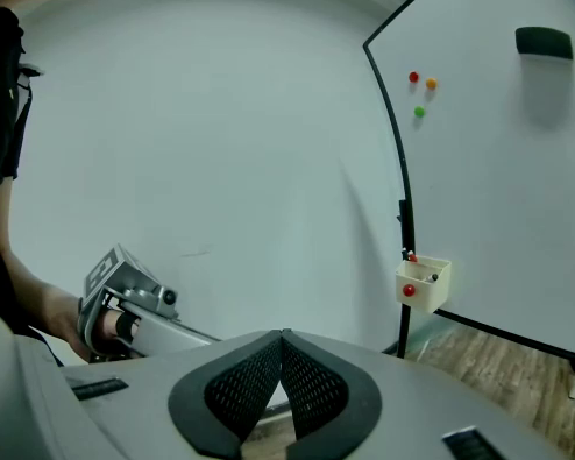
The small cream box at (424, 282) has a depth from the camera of 333 millimeters.
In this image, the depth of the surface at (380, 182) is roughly 994 millimeters.
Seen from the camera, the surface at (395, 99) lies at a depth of 409 millimeters.
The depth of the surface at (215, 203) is 683 millimeters.
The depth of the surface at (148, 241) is 588 millimeters.
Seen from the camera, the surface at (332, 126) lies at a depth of 880 millimeters.
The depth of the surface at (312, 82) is 845 millimeters.
